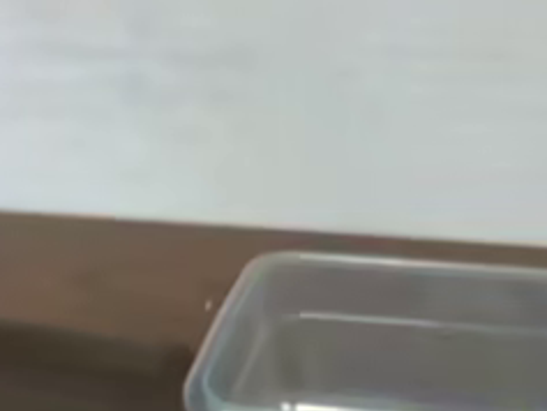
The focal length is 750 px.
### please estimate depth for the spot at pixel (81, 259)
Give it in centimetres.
60.8

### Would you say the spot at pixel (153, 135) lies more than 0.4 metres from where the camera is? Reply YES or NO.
YES

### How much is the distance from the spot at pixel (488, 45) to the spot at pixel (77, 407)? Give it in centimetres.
38.3

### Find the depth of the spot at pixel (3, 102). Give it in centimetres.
65.7

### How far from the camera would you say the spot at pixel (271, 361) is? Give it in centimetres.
37.5

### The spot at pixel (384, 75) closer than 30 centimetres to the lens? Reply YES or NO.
NO

